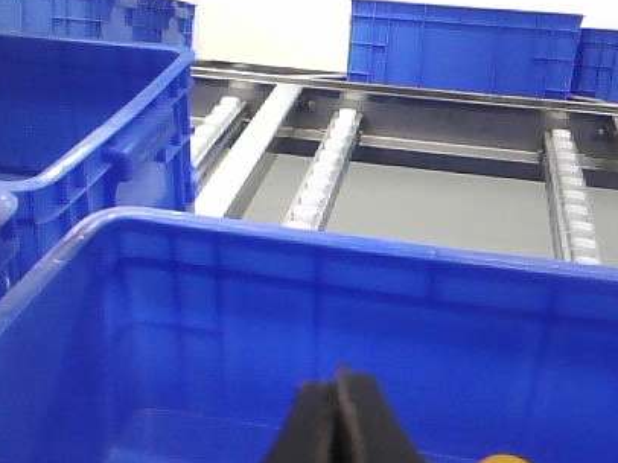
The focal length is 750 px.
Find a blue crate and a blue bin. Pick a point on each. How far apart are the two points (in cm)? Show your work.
Blue crate: pixel (440, 47), depth ≈ 144.8 cm
Blue bin: pixel (75, 125), depth ≈ 81.7 cm
Offset in the image plane ≈ 55.0 cm
Depth offset = 144.8 - 81.7 = 63.1 cm
Total distance = √(offset in the image plane² + depth offset²) = √(55.0² + 63.1²) = 83.7 cm
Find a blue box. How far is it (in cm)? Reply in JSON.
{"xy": [41, 3], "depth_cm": 154.5}
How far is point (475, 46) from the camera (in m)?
1.439
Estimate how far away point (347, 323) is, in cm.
47.2
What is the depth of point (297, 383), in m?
0.506
